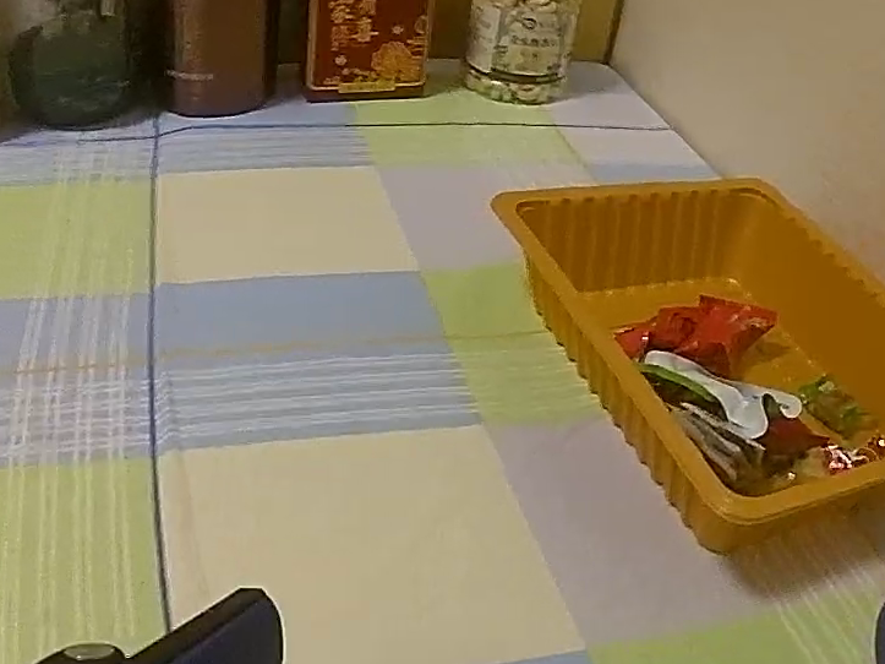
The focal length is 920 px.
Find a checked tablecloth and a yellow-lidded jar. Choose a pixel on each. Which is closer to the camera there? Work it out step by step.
Checked tablecloth: pixel (31, 386), depth ≈ 44.0 cm
Yellow-lidded jar: pixel (526, 18), depth ≈ 77.1 cm
Compare the depths: 44.0 < 77.1
Closer to the camera: checked tablecloth
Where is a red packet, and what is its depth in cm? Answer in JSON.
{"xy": [373, 6], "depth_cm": 71.5}
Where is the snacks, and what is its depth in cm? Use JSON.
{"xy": [735, 398], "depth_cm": 46.0}
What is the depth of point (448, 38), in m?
0.85
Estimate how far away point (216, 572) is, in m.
0.38
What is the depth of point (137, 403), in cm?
45.1
